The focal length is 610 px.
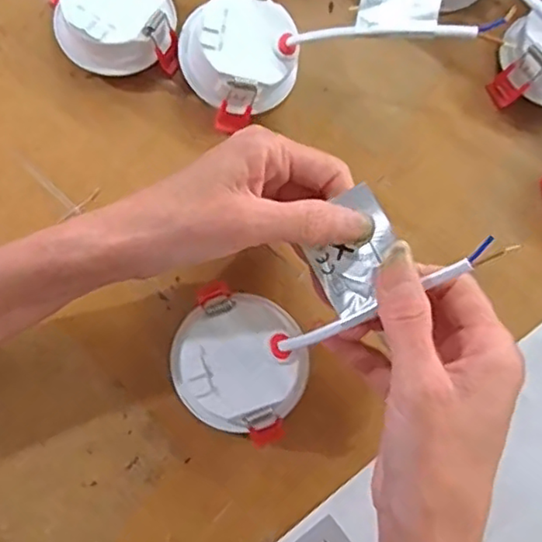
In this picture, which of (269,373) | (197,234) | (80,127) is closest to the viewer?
(197,234)

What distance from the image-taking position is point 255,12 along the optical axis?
354mm

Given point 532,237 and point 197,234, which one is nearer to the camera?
point 197,234

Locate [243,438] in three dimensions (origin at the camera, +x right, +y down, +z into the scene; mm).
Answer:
(-16, 90, 328)

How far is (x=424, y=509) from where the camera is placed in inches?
9.60

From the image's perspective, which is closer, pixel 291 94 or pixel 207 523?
pixel 207 523

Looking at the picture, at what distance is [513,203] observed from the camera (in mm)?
382

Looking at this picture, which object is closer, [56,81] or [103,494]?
[103,494]

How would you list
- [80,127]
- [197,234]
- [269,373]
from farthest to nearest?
[80,127] → [269,373] → [197,234]

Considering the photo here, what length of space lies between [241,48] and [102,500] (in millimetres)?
260

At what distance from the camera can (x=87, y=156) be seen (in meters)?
0.357

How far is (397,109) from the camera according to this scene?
388mm

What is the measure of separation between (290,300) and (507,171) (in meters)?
0.153

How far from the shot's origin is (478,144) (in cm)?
39.0

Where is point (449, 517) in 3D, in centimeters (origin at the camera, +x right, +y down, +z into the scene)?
(6.7, 9.4, 24.4)

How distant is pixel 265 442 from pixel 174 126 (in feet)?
0.623

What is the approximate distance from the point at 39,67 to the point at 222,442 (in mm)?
249

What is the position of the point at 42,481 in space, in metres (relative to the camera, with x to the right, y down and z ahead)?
(-0.123, 0.113, 0.314)

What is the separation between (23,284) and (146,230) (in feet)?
0.209

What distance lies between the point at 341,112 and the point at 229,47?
81mm

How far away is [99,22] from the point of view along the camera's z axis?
13.24 inches

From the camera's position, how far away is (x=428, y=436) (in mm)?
248

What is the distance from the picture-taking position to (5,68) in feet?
1.175
